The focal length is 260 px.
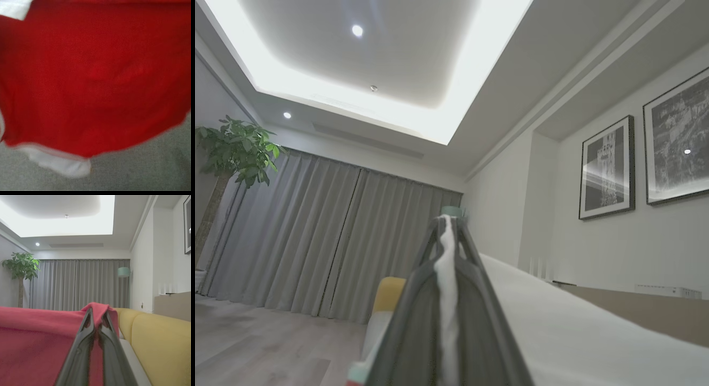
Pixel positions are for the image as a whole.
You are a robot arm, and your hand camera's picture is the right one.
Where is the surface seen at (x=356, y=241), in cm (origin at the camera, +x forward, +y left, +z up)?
(347.3, 128.3, -66.1)

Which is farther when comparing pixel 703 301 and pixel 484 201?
pixel 484 201

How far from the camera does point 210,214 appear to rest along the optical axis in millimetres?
2472

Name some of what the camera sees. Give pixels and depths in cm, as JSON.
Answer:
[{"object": "framed pictures", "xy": [691, 135], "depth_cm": 123.3}, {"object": "big ceiling light", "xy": [343, 101], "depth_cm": 298.3}]

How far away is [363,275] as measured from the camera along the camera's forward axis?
3.387 metres

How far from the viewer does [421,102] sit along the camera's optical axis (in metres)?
2.763

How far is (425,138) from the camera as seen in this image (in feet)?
10.568

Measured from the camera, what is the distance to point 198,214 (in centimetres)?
257.6

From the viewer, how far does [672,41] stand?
1347mm

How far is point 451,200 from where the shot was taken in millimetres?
3932

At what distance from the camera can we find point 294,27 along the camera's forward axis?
82.59 inches

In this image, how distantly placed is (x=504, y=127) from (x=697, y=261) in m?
1.957

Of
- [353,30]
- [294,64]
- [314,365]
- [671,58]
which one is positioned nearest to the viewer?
[671,58]

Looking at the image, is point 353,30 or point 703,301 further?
point 353,30

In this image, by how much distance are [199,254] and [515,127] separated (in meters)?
3.368

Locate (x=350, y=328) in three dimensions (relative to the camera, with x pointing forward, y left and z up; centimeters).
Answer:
(286.2, 114.9, -154.7)

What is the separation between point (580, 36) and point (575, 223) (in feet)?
4.013

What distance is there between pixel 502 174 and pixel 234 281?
336.8 centimetres
